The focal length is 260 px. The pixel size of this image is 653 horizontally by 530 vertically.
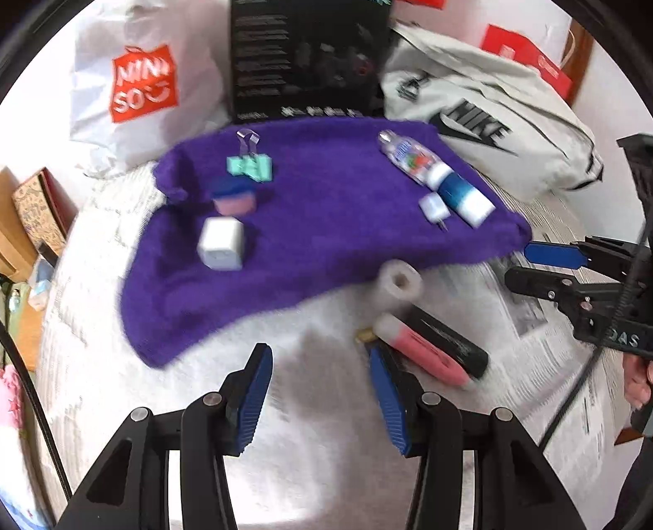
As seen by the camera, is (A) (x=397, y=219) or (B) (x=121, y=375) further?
(A) (x=397, y=219)

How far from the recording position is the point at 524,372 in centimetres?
15.8

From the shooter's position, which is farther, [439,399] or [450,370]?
[450,370]

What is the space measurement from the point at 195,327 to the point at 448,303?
0.632ft

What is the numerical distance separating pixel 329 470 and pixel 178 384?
0.11 meters

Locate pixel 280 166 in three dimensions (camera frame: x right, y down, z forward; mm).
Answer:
(-49, -109, 263)

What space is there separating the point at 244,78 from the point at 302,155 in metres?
0.15

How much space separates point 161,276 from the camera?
0.457ft

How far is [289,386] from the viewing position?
0.15 m

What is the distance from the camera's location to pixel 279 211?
0.22 m

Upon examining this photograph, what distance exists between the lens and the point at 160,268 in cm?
14.4

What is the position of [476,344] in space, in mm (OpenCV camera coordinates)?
(122, 62, 174)

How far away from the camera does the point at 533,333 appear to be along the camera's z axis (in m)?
0.18

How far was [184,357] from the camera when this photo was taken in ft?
0.48

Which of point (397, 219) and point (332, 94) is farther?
point (332, 94)

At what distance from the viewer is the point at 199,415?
2.35 inches

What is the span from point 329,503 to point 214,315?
0.14 m

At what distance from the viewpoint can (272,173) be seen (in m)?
0.26

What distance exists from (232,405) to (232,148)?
273 mm

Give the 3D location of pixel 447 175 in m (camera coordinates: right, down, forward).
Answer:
(0.129, -0.097, 0.240)

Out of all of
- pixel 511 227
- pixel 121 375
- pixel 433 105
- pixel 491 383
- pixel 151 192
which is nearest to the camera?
pixel 121 375

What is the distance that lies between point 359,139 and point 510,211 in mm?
203

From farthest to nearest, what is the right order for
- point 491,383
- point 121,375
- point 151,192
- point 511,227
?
point 151,192 > point 511,227 > point 491,383 > point 121,375
